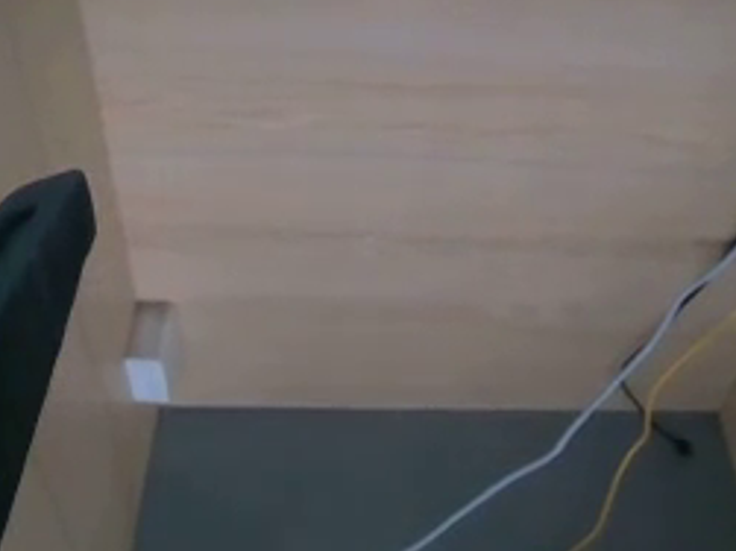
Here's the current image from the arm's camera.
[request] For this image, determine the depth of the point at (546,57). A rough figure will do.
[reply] 32 in
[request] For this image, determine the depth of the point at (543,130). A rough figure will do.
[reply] 35 in
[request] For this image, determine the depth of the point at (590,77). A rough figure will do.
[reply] 33 in
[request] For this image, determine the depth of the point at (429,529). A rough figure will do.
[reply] 44 in
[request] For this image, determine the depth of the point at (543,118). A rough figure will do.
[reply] 34 in
